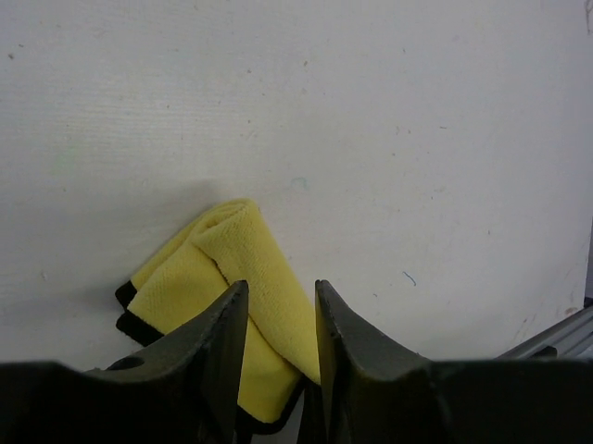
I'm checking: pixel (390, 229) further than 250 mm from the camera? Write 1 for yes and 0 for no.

1

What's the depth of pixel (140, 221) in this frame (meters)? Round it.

0.20 m

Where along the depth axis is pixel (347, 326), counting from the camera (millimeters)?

94 mm

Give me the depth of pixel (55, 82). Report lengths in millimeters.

171 mm

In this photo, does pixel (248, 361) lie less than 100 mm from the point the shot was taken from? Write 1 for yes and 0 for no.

0

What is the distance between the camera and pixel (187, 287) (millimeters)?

199 mm

